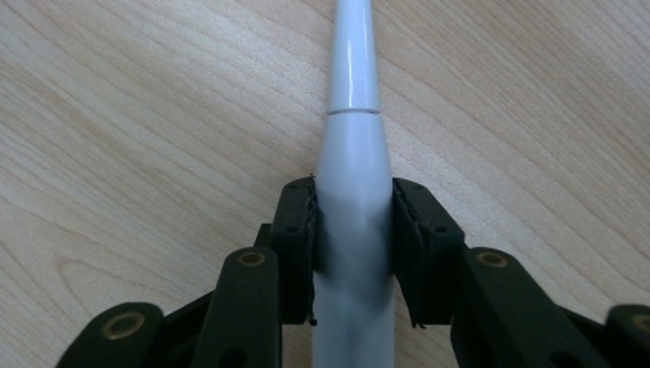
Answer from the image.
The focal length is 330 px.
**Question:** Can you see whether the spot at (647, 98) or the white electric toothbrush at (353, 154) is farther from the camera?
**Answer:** spot at (647, 98)

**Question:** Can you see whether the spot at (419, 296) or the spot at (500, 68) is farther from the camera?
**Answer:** spot at (500, 68)

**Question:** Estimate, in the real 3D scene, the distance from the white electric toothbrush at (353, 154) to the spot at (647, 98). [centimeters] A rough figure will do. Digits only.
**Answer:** 11

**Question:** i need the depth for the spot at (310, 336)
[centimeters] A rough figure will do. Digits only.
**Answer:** 10

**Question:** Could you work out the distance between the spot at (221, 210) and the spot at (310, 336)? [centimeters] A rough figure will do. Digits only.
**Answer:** 5

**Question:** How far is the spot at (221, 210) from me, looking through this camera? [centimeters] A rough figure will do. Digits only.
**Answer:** 11

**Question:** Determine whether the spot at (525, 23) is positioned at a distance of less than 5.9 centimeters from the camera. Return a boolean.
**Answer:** False

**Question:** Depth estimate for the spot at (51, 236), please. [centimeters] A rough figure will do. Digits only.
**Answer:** 11

